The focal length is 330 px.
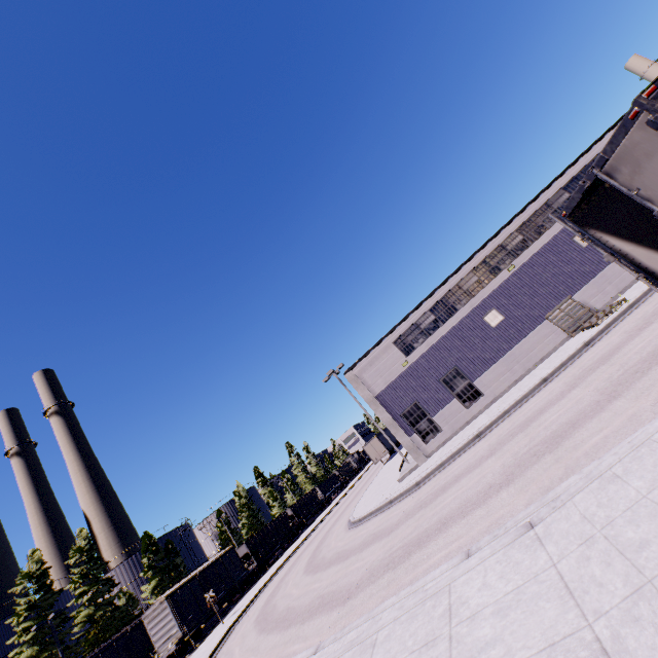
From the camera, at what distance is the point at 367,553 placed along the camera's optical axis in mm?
13953

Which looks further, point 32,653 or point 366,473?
point 366,473

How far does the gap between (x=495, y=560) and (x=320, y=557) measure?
1995cm

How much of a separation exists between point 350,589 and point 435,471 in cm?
774

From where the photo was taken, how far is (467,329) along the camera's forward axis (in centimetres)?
2203

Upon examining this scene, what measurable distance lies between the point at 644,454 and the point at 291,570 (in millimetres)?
29530

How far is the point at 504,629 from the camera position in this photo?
14.4 ft

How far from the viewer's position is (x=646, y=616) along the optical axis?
10.5ft

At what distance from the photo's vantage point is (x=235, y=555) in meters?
39.1

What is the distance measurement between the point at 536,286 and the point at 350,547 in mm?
19271

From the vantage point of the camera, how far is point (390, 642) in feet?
20.4

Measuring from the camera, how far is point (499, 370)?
21016 millimetres

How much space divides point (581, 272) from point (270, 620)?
26590 mm

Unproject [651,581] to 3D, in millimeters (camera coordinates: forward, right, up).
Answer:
(3467, 3396, -2660)

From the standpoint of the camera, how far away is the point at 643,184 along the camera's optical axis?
13.7 ft

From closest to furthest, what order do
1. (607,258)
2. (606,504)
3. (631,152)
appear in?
(631,152)
(607,258)
(606,504)

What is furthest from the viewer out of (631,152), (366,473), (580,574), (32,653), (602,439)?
(366,473)

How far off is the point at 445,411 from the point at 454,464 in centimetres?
591

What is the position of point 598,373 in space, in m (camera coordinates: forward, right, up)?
(11.51, 9.44, -1.56)

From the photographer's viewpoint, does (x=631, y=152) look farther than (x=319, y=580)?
No

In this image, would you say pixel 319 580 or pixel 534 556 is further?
pixel 319 580

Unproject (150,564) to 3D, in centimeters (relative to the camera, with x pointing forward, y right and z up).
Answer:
(4466, -2421, -3203)

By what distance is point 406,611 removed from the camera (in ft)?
22.0
